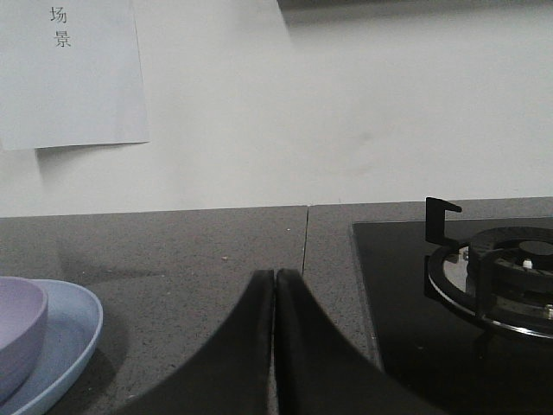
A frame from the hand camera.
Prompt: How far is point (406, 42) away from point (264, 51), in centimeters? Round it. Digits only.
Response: 19

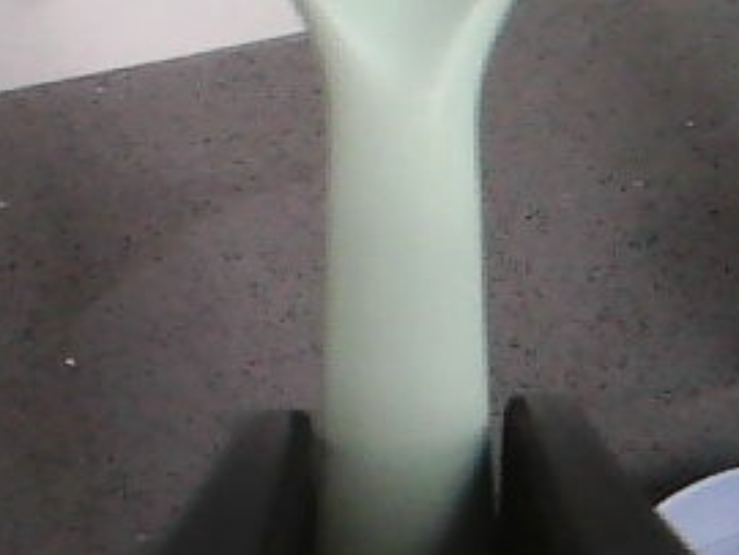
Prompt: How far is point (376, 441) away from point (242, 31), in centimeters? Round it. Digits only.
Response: 55

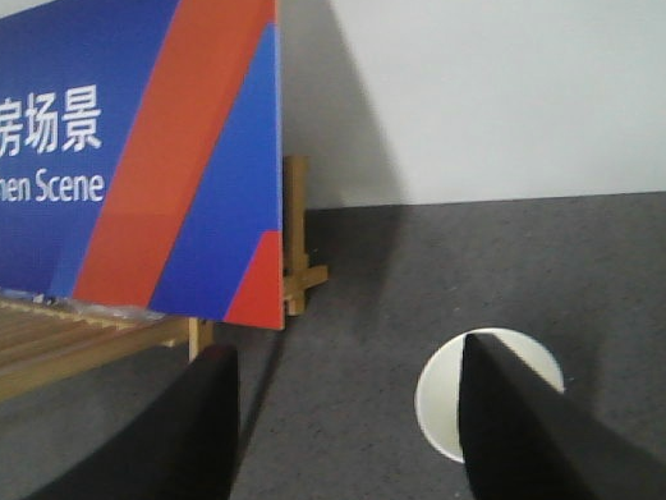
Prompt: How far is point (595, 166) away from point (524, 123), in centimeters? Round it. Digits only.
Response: 8

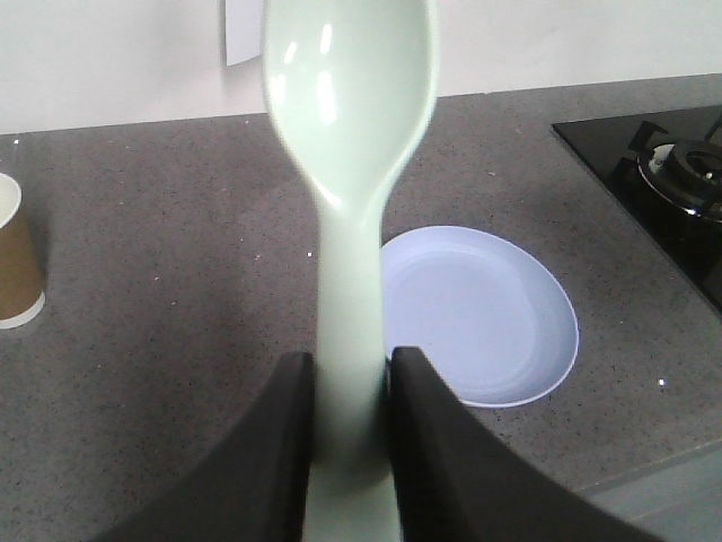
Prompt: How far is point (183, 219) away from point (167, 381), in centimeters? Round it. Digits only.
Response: 21

